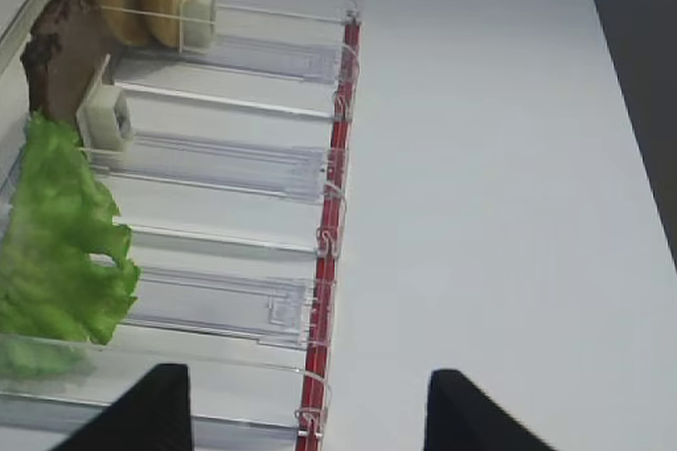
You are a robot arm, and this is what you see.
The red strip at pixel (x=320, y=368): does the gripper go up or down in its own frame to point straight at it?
down
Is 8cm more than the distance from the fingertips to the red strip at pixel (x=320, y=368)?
no
